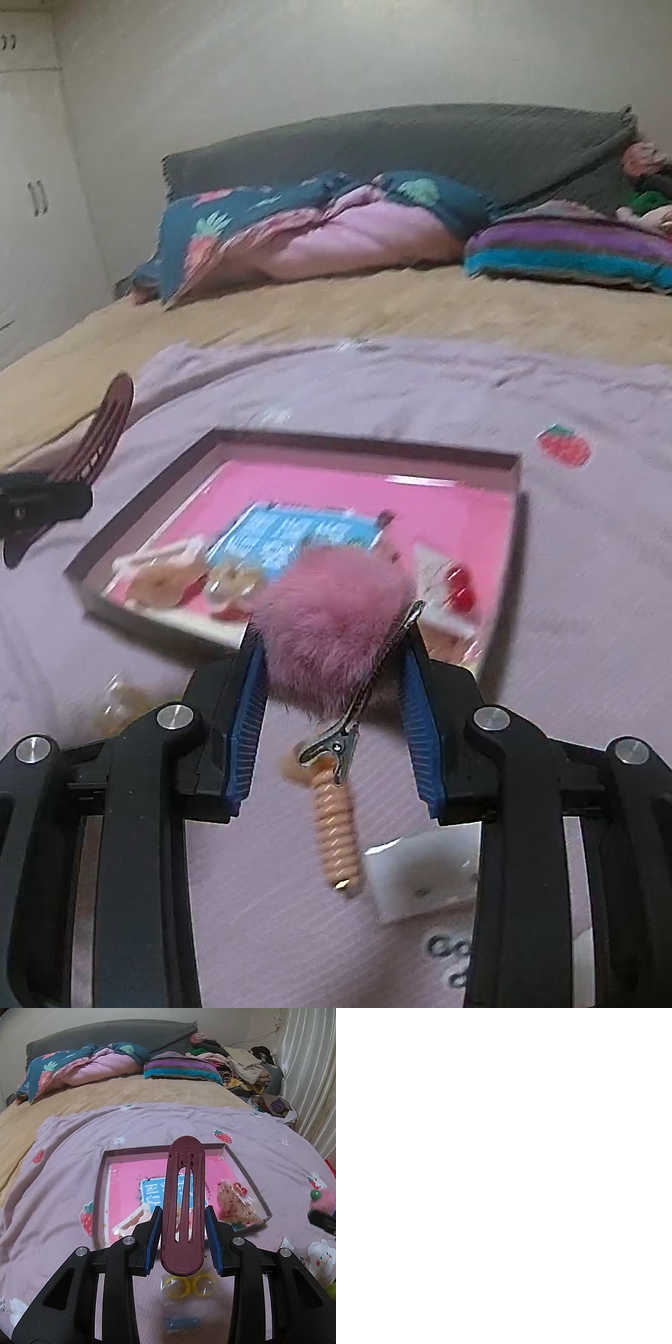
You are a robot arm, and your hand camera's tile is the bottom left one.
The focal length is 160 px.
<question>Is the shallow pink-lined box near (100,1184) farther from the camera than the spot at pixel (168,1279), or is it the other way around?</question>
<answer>I think the shallow pink-lined box near (100,1184).</answer>
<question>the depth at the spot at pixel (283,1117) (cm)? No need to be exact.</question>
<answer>Somewhere near 120 centimeters.</answer>
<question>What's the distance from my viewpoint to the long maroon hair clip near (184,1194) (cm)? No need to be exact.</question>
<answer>I'd estimate 12 centimeters.</answer>
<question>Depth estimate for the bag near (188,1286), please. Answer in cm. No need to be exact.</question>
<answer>It's about 19 centimeters away.</answer>
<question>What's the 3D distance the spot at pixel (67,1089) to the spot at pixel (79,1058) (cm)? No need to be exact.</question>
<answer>They're about 24 centimeters apart.</answer>
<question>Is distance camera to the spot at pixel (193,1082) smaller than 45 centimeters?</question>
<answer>no</answer>
